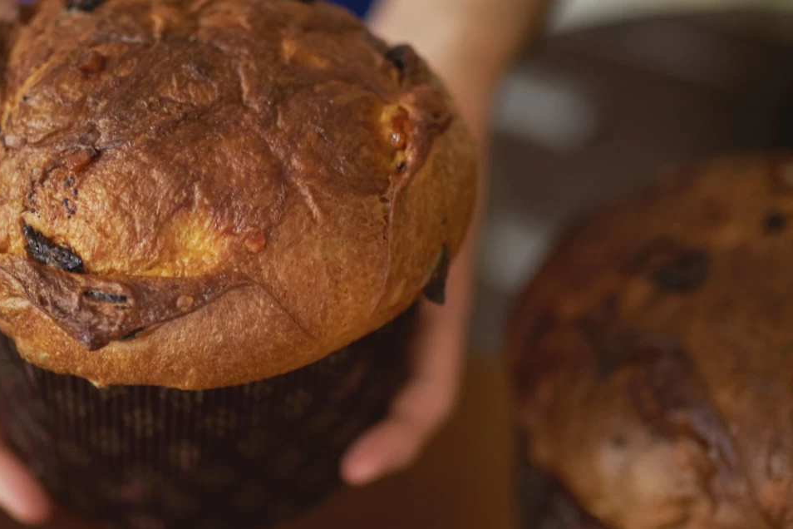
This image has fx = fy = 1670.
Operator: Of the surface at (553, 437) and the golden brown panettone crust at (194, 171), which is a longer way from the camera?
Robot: surface at (553, 437)
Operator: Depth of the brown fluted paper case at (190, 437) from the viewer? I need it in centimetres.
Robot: 52.7
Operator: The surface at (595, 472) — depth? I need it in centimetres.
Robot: 56.9
